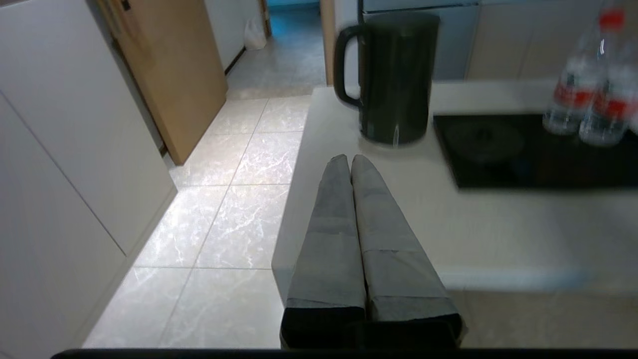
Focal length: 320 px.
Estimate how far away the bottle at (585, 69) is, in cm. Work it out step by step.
Physical size ≈ 6.4 cm
Opposite edges: (567, 61), (601, 77)
Size in the image = √((601 − 567)² + (77 − 61)²) = 38 px
Depth = focal length × physical size / size in the image = 320 × 6.4 / 38 = 53.9 cm
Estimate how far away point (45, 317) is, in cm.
113.3
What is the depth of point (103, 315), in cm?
137.2
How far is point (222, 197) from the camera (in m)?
1.931
